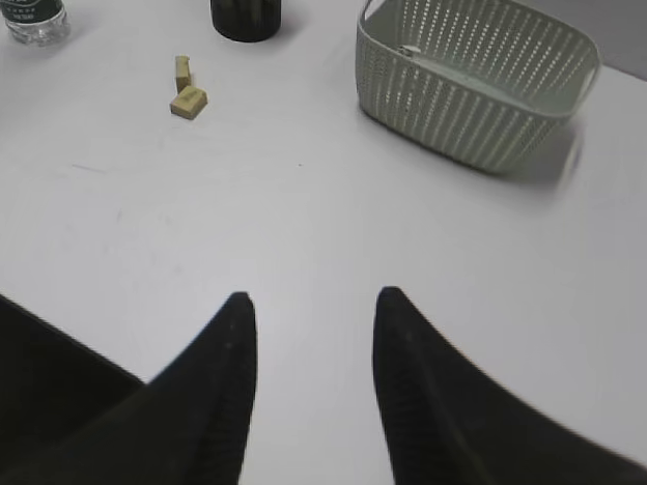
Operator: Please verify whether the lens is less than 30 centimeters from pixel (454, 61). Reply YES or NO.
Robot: NO
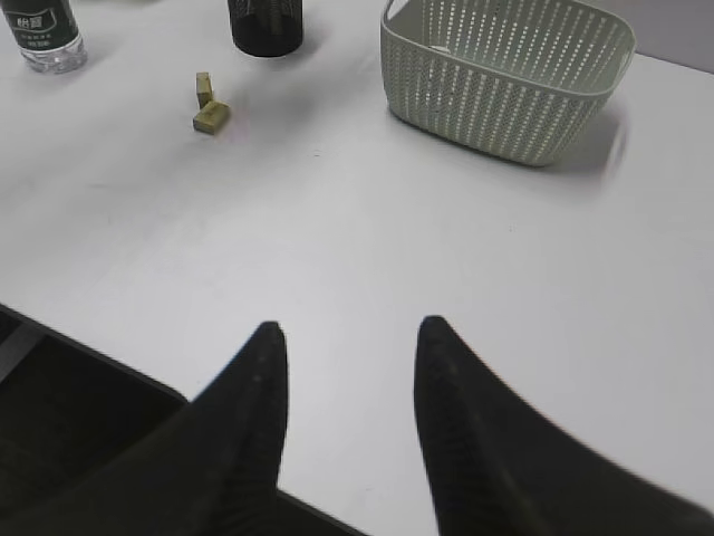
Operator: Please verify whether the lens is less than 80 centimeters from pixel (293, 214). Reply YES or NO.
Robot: YES
